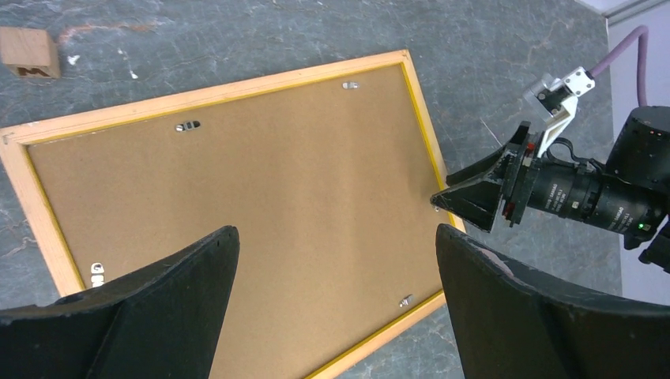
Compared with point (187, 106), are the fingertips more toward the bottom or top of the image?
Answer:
bottom
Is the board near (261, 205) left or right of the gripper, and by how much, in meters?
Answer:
0.082 m left
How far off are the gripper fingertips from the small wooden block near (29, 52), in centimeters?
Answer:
30.2 cm
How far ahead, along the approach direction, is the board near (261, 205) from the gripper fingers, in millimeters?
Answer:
139 mm
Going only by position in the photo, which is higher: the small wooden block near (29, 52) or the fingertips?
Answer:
the small wooden block near (29, 52)
